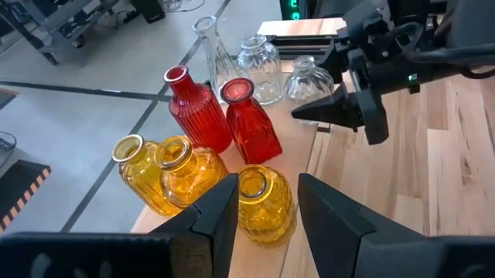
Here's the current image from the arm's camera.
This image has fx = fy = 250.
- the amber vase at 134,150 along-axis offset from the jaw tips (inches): 5.5
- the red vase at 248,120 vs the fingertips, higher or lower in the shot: higher
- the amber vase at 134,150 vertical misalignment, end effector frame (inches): down by 1.6
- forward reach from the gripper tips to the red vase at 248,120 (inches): 7.0
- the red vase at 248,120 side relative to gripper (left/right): left
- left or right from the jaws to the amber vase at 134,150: left
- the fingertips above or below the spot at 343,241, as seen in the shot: above
